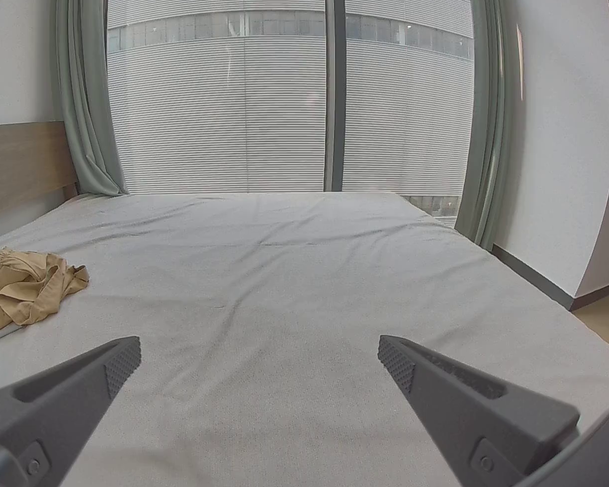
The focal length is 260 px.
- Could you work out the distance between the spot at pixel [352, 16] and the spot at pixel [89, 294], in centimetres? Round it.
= 175
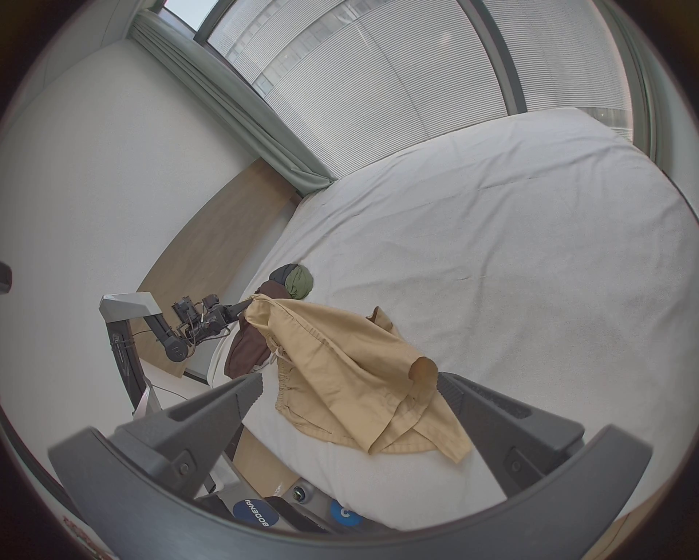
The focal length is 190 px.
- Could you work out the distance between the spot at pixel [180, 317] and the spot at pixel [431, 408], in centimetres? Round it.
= 58
